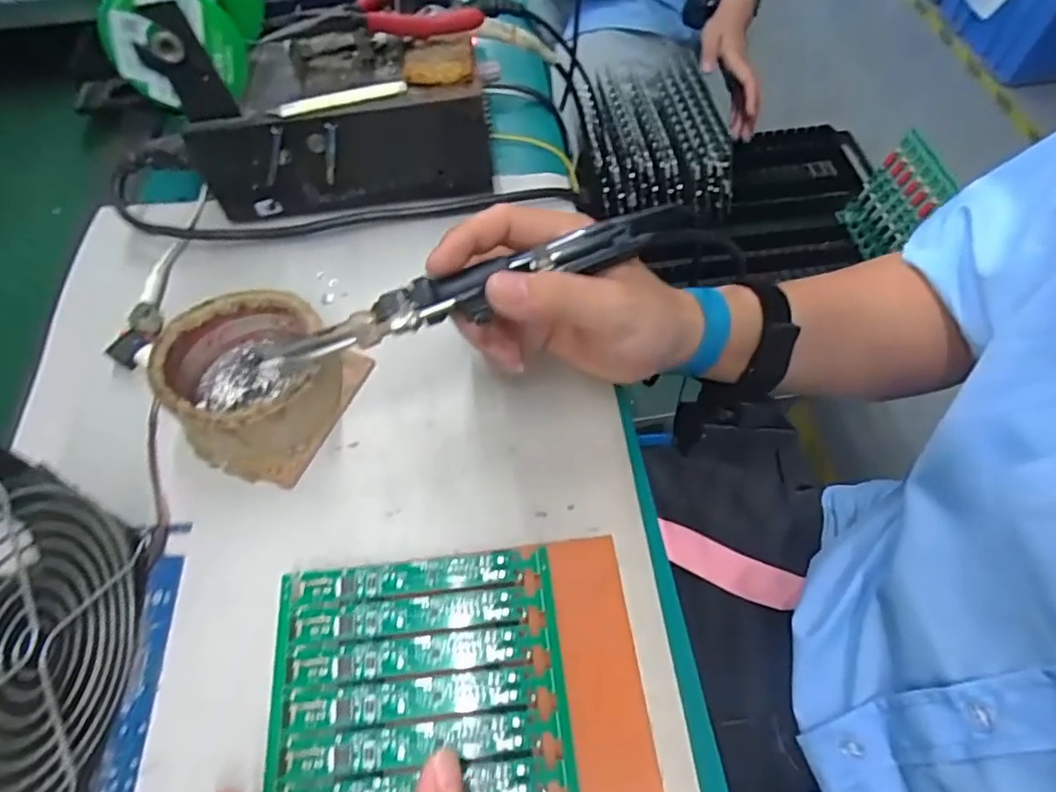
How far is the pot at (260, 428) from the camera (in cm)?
32.7
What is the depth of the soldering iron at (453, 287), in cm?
28.3
